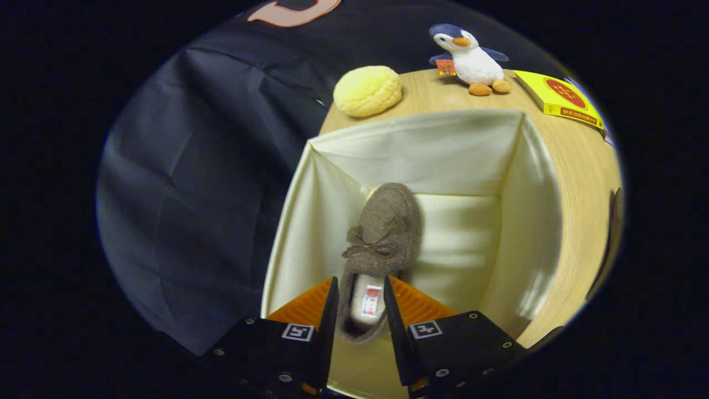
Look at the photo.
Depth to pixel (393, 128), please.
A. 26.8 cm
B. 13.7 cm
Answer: B.
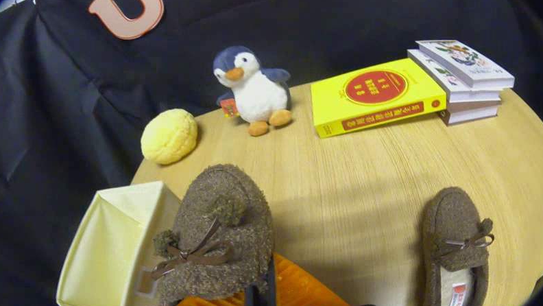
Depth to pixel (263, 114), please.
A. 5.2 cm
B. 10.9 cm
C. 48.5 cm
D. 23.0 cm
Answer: C.
